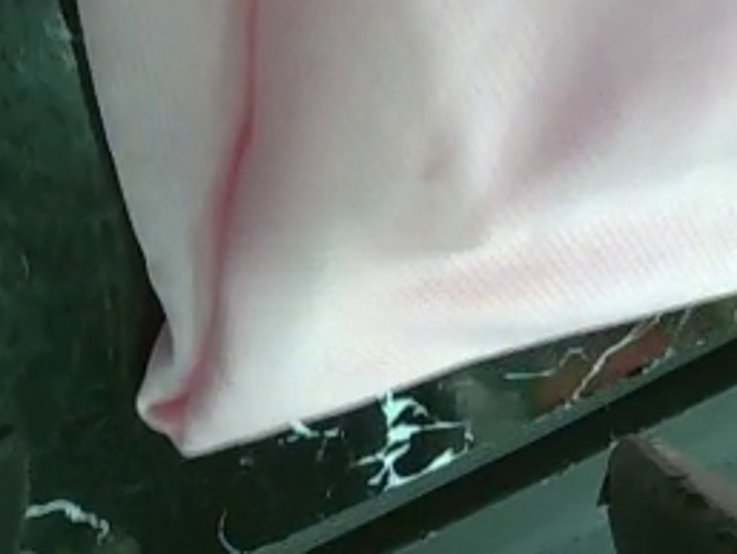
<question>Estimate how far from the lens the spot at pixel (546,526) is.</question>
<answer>356 millimeters</answer>
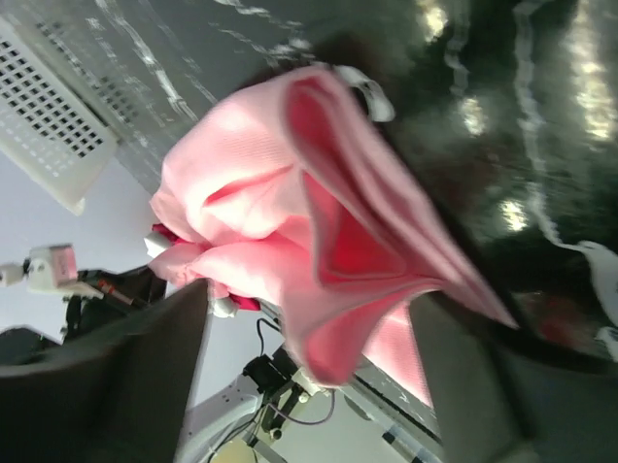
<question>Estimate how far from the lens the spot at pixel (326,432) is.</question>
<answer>2201 millimeters</answer>
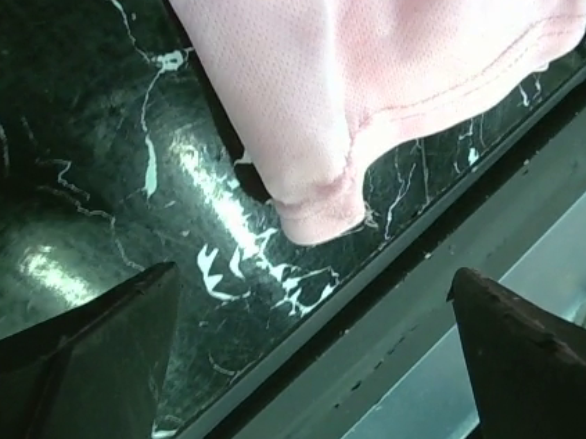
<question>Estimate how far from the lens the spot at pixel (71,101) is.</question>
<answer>123 millimeters</answer>
